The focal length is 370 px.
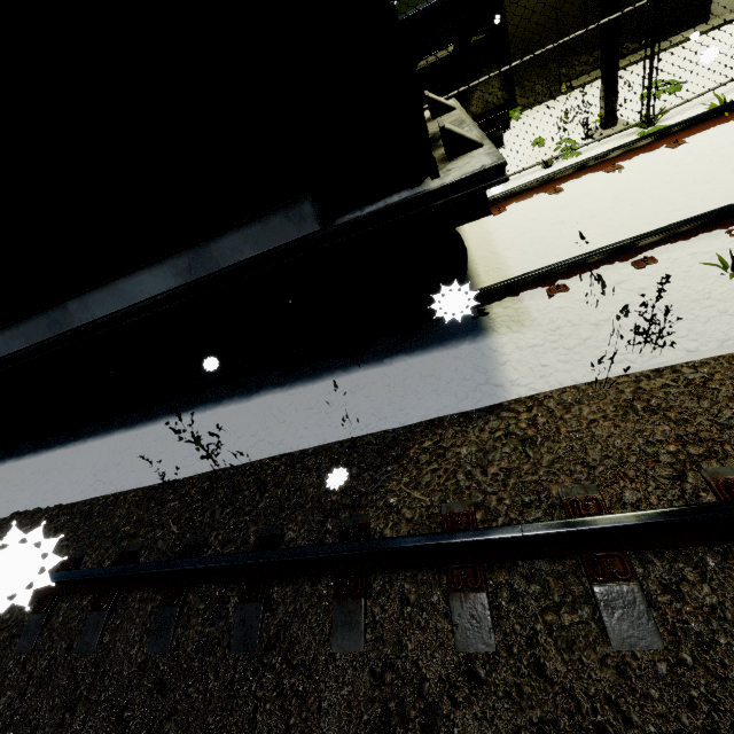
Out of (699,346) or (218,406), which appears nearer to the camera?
(699,346)

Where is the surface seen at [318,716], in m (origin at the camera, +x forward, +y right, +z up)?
(1.92, -0.26, -1.83)

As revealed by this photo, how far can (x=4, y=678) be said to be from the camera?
2.84 meters

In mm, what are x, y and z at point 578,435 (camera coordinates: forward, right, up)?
(2480, 1430, -461)

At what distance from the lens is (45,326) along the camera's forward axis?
3744 millimetres

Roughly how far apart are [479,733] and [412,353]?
265cm

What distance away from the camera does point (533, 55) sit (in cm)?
494

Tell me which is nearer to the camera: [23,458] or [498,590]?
[498,590]

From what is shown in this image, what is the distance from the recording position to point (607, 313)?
3.04 metres

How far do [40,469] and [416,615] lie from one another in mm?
5483

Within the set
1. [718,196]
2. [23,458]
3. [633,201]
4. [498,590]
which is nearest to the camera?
[498,590]

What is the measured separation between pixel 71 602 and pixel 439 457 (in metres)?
3.33

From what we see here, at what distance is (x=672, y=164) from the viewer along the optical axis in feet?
13.9

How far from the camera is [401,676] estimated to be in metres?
1.90

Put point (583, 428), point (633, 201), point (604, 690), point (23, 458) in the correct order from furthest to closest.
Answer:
point (23, 458), point (633, 201), point (583, 428), point (604, 690)

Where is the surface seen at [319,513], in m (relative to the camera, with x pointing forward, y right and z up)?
(2.77, -0.36, -1.11)

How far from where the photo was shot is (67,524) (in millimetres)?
3949

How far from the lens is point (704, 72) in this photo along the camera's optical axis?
612 centimetres

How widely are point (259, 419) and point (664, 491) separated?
3.35 m

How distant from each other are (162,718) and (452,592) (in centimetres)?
192

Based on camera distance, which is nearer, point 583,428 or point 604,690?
point 604,690

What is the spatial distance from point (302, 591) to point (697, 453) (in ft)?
8.30

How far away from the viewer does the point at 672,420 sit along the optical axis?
2312 millimetres
